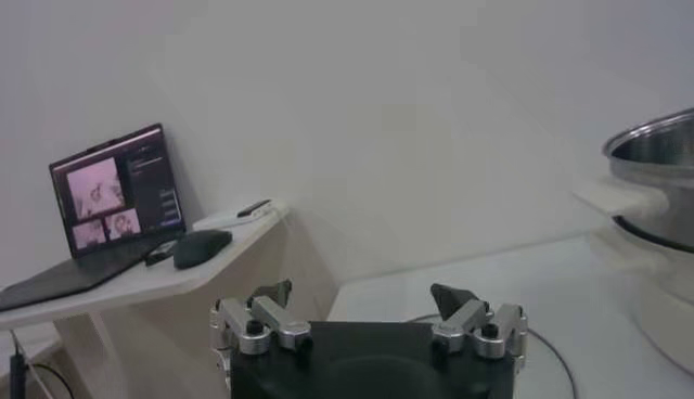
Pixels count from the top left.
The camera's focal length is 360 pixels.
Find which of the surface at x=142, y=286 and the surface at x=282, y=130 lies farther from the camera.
surface at x=282, y=130
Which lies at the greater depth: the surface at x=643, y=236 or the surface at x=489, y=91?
surface at x=489, y=91
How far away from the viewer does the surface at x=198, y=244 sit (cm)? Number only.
53.0
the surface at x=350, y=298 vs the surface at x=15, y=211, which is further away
surface at x=15, y=211
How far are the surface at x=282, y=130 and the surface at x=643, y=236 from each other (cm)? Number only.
62.2
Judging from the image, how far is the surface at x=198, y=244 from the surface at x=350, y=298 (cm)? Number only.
32.6
